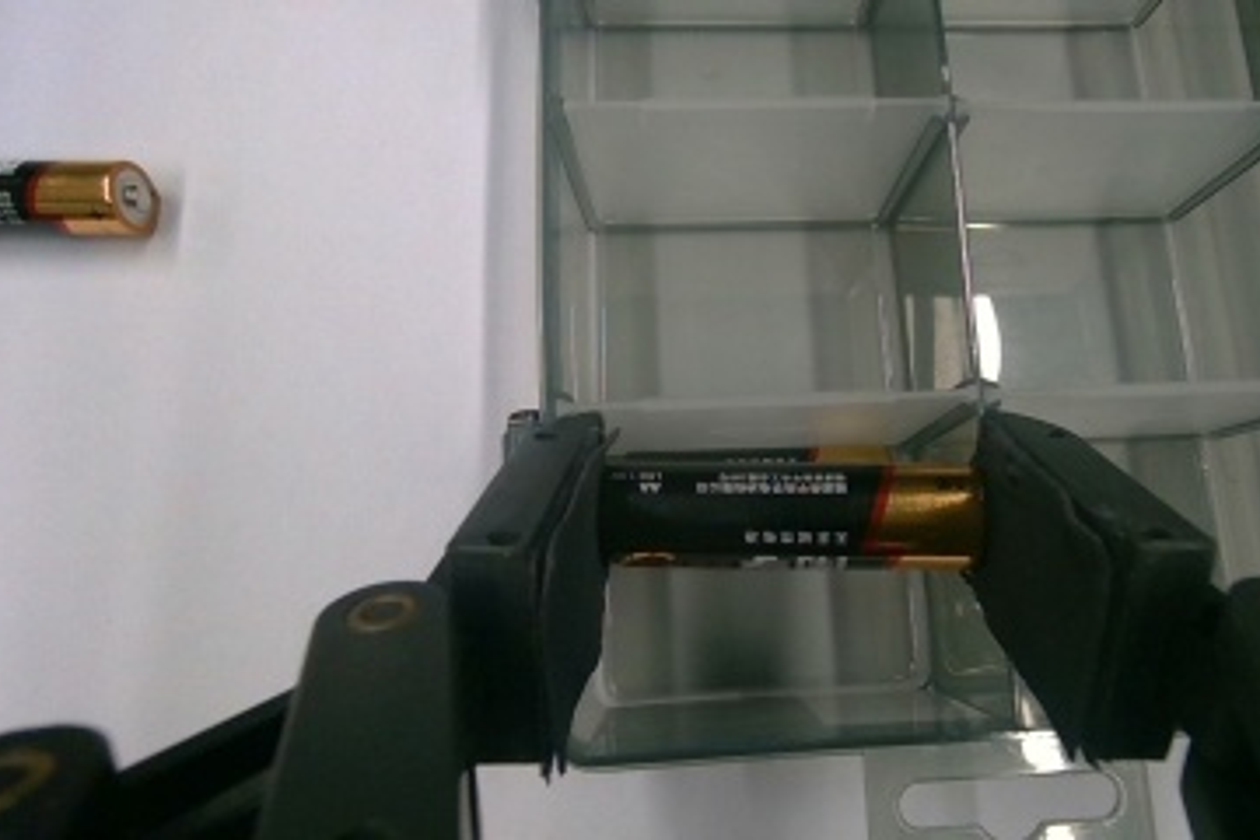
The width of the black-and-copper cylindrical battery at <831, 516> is 0.01 metres.
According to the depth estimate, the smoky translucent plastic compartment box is 0.14 metres from the camera.
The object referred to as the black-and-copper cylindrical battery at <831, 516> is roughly 0.04 metres long.
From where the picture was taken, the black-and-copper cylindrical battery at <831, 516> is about 0.08 metres away.
